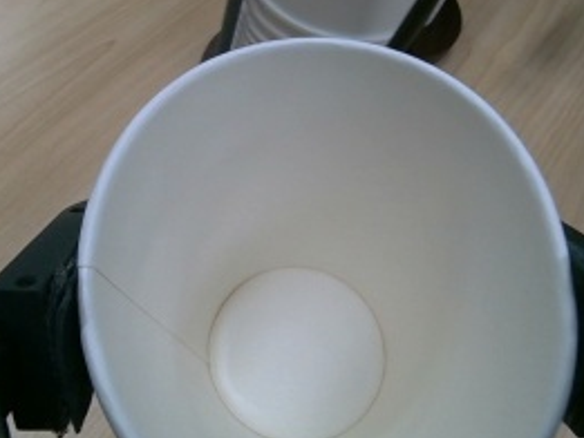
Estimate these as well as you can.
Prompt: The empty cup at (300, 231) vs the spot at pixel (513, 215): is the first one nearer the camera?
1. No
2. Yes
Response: 1

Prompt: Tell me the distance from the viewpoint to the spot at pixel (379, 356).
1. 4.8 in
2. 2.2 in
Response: 1

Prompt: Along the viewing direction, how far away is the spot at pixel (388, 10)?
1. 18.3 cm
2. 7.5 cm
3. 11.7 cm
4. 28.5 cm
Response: 1

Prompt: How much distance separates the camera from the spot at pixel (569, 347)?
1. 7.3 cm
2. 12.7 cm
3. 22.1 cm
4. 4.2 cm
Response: 1

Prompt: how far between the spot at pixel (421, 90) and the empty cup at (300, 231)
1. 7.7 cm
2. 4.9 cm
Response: 2

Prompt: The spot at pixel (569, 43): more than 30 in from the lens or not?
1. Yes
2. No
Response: 2

